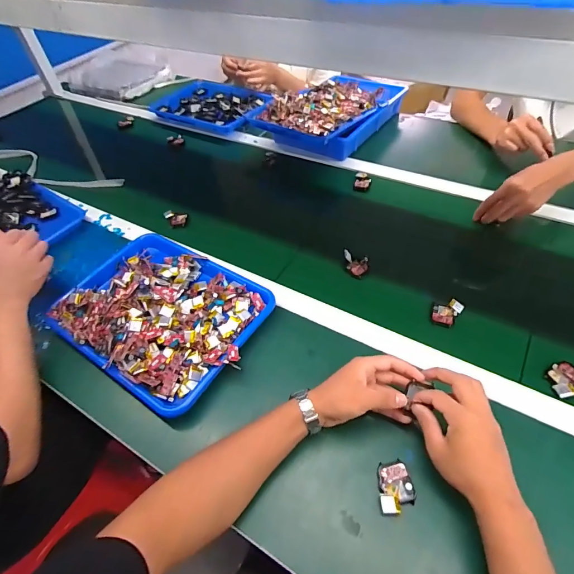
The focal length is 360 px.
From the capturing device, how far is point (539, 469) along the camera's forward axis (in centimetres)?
43.5

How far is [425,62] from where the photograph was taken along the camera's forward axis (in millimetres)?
356

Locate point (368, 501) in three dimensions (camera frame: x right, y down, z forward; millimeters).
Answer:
(95, 249, 423)

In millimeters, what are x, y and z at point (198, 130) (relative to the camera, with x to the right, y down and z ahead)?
(-245, -432, 1009)

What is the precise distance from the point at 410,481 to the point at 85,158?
5.240 feet

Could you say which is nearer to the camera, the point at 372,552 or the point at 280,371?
the point at 372,552

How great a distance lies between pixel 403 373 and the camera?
0.450 metres

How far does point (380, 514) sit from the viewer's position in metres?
0.414

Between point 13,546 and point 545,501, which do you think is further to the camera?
point 13,546

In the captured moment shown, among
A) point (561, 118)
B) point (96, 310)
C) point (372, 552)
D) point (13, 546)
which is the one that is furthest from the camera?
point (561, 118)

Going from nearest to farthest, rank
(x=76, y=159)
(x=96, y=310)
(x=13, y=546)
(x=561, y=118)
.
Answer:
1. (x=96, y=310)
2. (x=13, y=546)
3. (x=561, y=118)
4. (x=76, y=159)

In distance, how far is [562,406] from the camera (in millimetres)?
462

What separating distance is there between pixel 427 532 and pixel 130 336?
1.483ft

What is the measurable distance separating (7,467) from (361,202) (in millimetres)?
749

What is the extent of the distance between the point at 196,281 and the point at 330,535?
0.437 m

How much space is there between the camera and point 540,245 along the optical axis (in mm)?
698

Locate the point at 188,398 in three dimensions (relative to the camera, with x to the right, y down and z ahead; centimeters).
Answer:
(-13.5, 15.3, 49.8)

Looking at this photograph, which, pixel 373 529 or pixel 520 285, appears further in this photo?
pixel 520 285

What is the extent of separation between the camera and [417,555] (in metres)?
0.389

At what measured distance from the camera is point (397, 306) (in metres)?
0.596

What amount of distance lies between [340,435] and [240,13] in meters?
0.488

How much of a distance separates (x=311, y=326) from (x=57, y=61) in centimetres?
139.2

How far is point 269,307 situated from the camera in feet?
1.909
